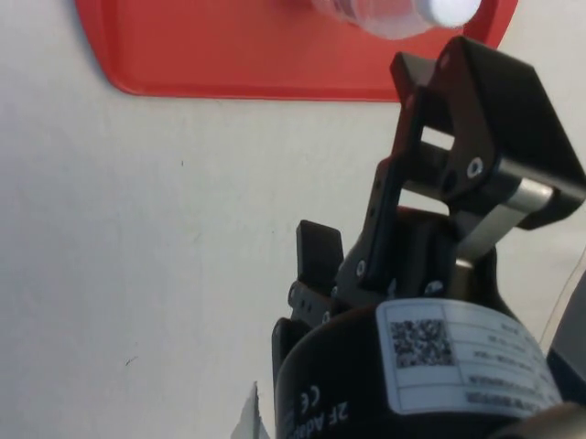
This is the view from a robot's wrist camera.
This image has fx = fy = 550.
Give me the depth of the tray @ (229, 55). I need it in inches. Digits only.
19.8
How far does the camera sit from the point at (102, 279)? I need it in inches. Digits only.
22.9
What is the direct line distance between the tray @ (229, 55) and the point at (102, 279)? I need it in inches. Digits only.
10.4
